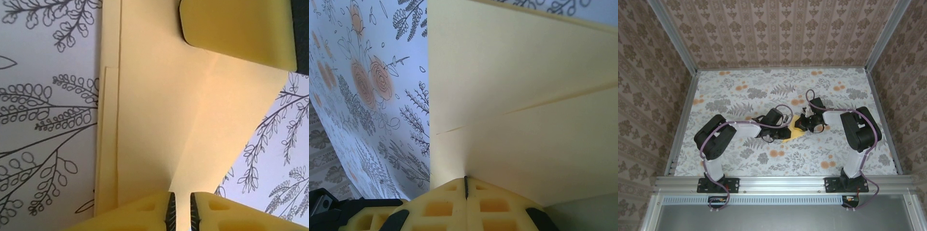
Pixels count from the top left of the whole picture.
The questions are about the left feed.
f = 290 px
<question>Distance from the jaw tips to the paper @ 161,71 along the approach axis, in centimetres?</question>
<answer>Approx. 1.9 centimetres.</answer>
